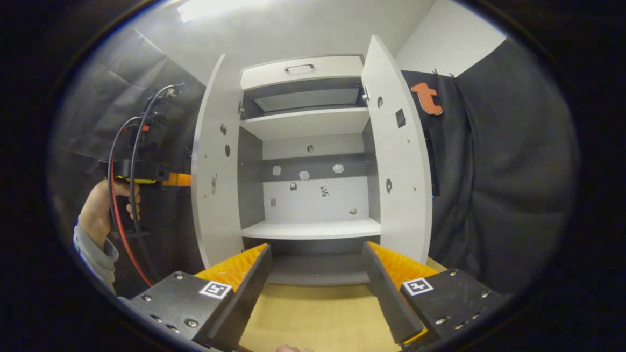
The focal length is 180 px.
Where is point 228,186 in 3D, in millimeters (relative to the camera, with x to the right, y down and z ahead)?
(-234, 33, 439)

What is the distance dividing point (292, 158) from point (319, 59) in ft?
1.591

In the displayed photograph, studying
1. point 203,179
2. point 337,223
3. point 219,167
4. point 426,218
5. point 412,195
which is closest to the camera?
point 426,218

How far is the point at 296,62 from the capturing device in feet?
1.637

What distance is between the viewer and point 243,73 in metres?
0.509

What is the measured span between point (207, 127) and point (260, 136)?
1.195ft

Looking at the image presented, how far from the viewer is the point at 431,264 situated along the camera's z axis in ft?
1.655

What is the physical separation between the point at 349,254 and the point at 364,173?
41.3cm

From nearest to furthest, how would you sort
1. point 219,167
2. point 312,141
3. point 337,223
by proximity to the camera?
point 219,167, point 337,223, point 312,141

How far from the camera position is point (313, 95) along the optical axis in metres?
0.628

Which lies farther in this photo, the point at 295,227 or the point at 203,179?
the point at 295,227

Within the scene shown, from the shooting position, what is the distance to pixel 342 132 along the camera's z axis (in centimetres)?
71.6

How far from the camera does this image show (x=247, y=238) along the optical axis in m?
0.506

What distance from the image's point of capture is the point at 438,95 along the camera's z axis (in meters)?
0.763

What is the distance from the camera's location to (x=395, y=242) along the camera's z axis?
1.074 ft

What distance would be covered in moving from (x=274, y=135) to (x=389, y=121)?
0.486 metres

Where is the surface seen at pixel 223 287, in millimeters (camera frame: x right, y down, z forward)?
(-51, 72, 68)

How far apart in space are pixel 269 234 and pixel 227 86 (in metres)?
0.509

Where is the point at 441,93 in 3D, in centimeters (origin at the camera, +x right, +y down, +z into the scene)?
(82.1, -60.2, 75.1)

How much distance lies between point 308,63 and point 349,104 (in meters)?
0.308

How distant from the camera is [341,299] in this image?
0.466 m

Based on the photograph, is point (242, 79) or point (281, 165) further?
point (281, 165)
